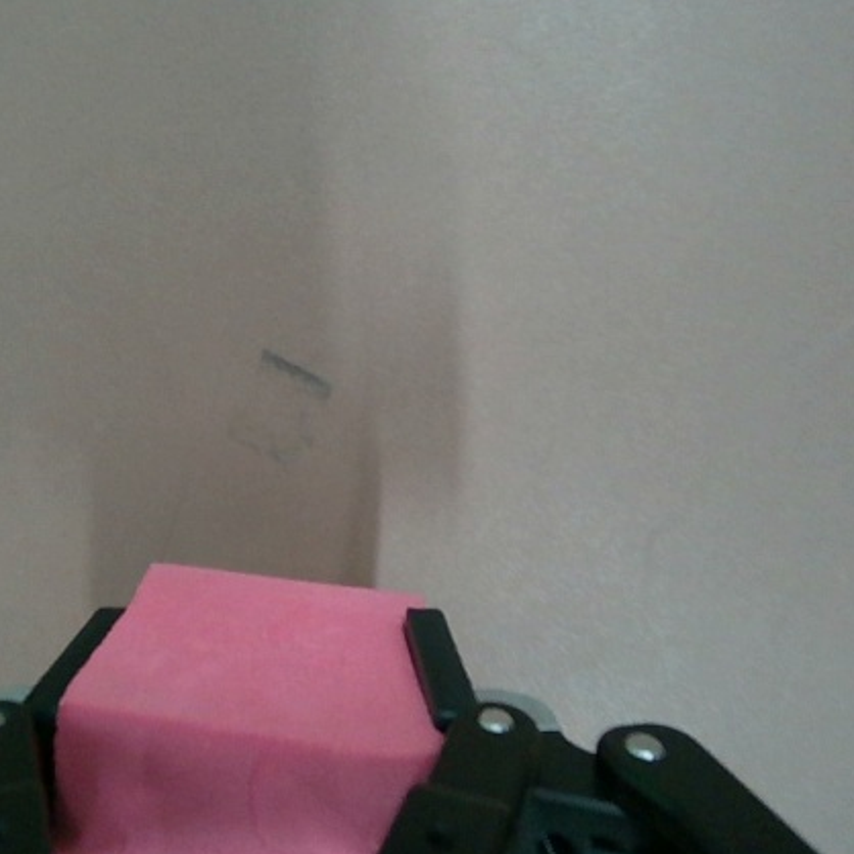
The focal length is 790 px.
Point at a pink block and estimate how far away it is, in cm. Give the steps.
Location: (244, 722)
Edges: (60, 715), (425, 715)
Apparent size = 425 - 60 = 365 px
Real size ≈ 5.4 cm
Depth = focal length × real size / apparent size = 790 × 5.4 / 365 = 11.7 cm
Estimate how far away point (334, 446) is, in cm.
20.2
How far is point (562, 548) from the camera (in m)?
0.20
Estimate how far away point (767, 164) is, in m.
0.19
